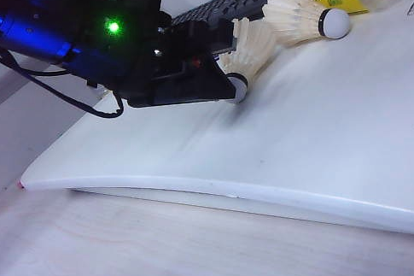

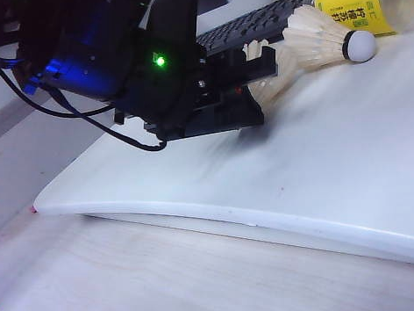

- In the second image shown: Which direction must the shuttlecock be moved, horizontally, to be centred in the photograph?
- Left.
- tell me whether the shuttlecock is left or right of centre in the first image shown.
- Right.
